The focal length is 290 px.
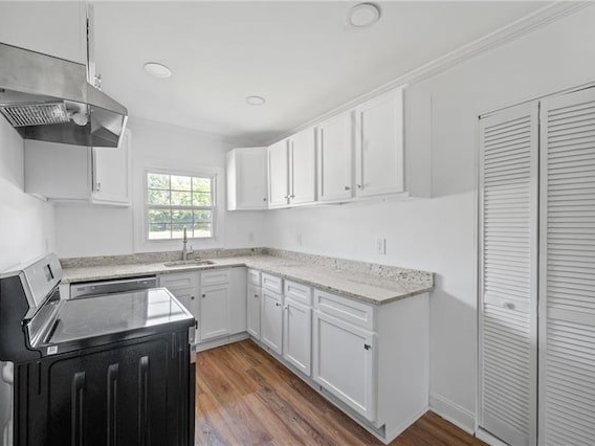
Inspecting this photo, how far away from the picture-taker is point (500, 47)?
174 cm

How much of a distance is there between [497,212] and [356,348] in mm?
1205

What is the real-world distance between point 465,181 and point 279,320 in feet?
6.20

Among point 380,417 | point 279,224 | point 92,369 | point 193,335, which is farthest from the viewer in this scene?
point 279,224

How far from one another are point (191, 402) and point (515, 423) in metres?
1.79

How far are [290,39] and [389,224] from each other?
1520mm

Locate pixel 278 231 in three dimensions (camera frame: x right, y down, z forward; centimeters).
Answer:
(-25, 12, 382)

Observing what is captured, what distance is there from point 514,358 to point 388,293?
763mm

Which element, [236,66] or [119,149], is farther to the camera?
[119,149]

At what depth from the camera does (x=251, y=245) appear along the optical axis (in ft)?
13.0

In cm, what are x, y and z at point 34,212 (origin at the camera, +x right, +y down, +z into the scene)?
(-175, -7, 192)

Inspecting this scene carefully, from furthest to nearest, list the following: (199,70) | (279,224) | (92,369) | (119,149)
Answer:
(279,224), (119,149), (199,70), (92,369)

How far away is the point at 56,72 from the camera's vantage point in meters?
1.15

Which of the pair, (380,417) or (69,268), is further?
(69,268)

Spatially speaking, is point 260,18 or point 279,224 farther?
point 279,224

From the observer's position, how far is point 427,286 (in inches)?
81.9

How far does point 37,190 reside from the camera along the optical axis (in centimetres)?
174

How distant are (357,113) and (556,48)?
1.13m

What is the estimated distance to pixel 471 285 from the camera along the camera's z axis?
1886 millimetres

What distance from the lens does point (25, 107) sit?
120cm

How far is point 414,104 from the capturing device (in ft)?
6.38

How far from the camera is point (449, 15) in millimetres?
1566

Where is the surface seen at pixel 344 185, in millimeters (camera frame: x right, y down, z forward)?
(373, -297, 2331)
